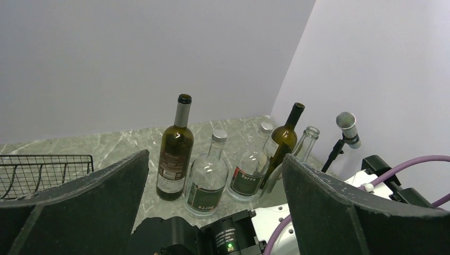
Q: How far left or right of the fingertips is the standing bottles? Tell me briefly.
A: 10.8 centimetres left to line up with the standing bottles.
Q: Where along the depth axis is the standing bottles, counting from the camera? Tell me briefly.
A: About 51.9 centimetres.
